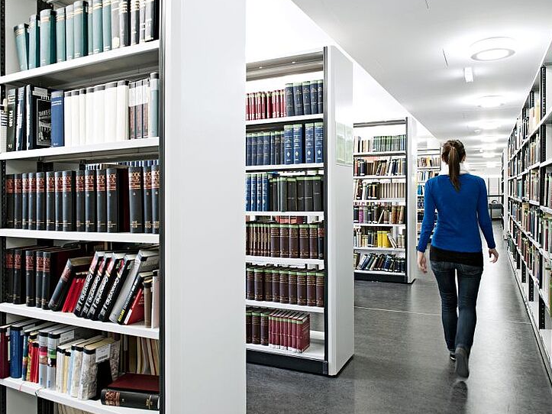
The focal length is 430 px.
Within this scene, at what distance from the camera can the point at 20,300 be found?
2137 mm

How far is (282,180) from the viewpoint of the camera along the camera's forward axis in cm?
345

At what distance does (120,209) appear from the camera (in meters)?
1.83

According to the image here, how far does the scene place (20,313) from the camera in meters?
2.08

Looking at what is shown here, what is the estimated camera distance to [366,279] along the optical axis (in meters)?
6.95

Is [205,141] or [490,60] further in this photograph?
[490,60]

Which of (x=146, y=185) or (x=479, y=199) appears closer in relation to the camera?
(x=146, y=185)

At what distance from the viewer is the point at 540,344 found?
11.9 feet

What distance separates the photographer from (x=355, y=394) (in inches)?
114

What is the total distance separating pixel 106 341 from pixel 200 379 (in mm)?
560

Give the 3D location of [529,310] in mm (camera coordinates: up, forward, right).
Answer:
(-1115, 4610, 2731)

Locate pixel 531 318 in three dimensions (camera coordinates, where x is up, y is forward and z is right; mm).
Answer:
(-1173, 4486, 2673)

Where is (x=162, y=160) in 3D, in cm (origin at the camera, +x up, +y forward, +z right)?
(17, 160, -42)

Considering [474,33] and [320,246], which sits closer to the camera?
[320,246]

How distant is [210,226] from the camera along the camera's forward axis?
175 centimetres

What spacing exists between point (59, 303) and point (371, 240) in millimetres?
5555

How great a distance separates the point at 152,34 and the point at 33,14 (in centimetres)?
102

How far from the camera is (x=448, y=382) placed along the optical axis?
3.04 meters

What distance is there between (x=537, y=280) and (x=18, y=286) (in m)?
4.10

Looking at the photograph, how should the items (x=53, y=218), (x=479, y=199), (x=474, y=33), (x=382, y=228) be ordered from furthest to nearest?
1. (x=382, y=228)
2. (x=474, y=33)
3. (x=479, y=199)
4. (x=53, y=218)

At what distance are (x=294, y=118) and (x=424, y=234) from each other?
4.40ft

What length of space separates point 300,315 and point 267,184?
1.08 meters

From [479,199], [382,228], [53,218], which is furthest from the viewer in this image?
[382,228]
